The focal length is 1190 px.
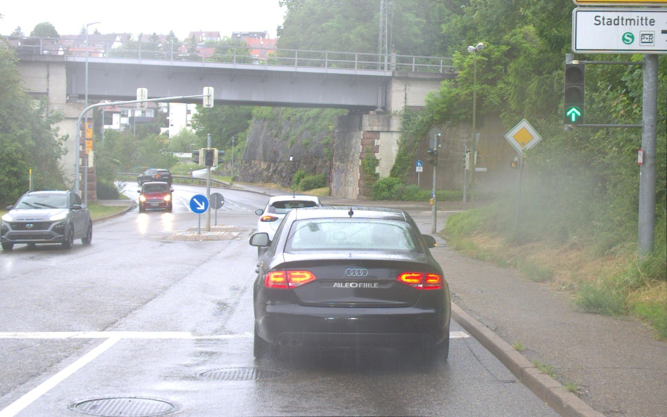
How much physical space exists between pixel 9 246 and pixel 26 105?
30.6 meters

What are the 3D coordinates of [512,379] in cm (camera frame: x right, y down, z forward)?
(151, 145, 992)

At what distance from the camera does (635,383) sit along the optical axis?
913 centimetres

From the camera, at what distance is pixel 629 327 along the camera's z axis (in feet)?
43.4

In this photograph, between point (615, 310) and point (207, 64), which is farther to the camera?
point (207, 64)

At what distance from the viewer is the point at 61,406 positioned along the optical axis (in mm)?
8436

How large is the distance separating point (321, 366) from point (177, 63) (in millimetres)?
63153

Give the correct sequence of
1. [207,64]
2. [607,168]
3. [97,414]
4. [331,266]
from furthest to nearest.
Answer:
[207,64] → [607,168] → [331,266] → [97,414]

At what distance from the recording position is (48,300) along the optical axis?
16.7 meters

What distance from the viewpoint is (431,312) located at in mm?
9662

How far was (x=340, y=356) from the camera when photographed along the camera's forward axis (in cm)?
973

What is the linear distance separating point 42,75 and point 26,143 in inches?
527

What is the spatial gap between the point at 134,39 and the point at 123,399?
64459 mm

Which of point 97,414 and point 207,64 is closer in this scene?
point 97,414

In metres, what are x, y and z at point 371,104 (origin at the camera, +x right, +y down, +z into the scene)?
(2.64, -6.59, 78.96)

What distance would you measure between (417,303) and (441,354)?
0.45 meters

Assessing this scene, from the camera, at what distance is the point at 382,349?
966 cm

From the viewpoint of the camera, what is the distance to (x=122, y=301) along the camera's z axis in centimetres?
1653

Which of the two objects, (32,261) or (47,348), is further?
(32,261)

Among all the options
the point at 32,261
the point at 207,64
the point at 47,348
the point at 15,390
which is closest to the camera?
the point at 15,390

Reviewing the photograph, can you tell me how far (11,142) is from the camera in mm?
58351

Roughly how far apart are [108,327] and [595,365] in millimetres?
5845

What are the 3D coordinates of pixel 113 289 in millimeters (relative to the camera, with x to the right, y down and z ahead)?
(-3383, 1321, 18478)
